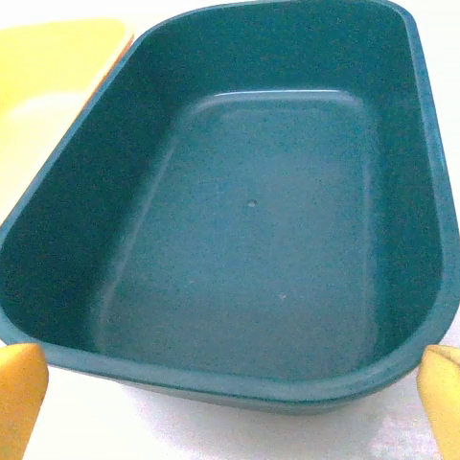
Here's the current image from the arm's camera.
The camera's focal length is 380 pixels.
If you push the yellow bin near (4, 93) toward the centre of the photo, on which side of it are you, left or right?
=> left
In a per-half count of items, which half's total, right or left, does the yellow bin near (4, 93) add to?
=> left
